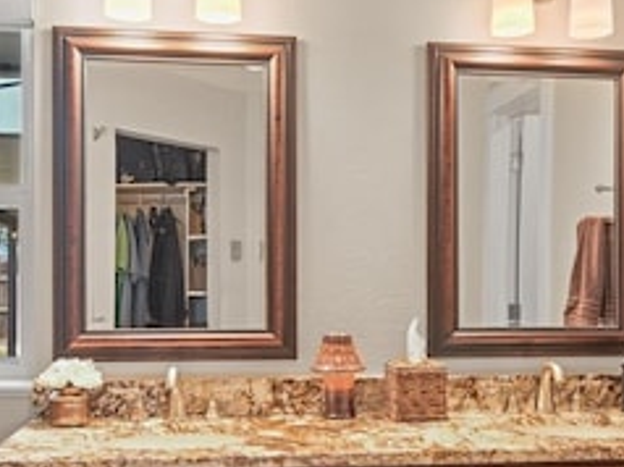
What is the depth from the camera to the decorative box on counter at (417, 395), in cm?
249.6
